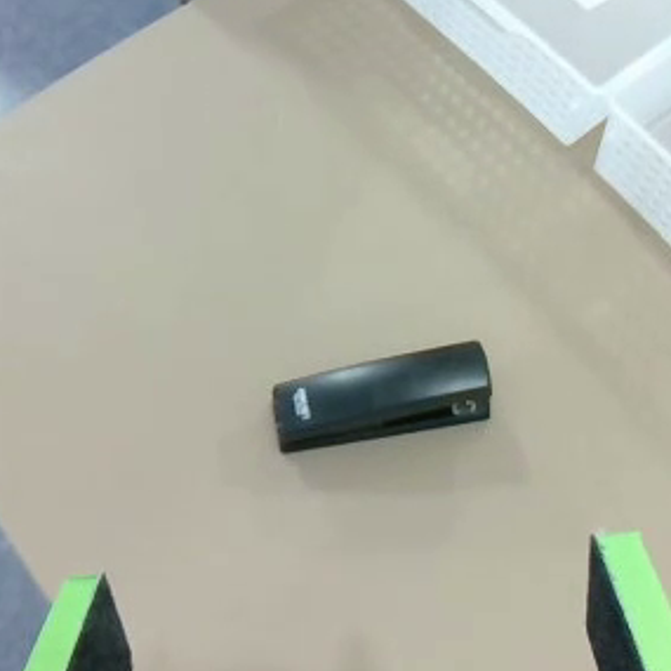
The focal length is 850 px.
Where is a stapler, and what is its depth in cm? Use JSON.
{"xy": [380, 399], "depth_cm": 43.5}
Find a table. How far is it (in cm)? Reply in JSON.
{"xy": [123, 227], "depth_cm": 52.6}
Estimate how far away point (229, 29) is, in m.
0.583
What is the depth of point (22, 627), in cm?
130.5
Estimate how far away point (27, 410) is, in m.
0.483
